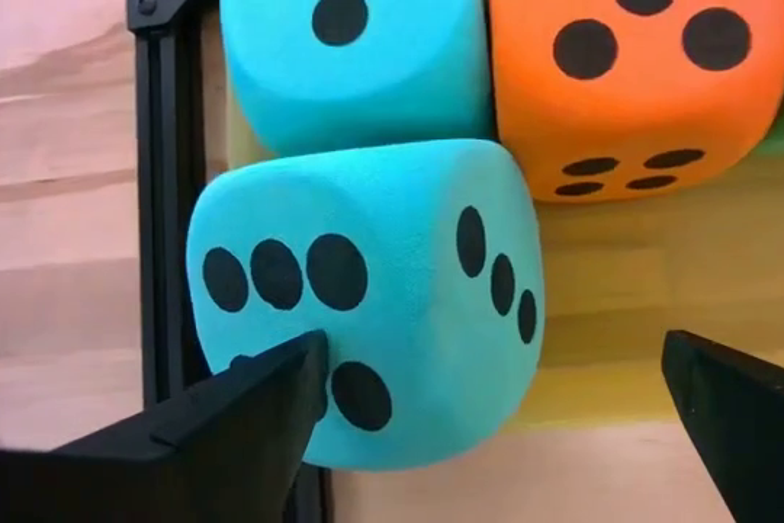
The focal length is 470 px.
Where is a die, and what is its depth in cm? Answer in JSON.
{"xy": [366, 244], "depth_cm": 10.2}
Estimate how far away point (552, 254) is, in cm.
20.0
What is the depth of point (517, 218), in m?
0.134
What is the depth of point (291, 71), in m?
0.129
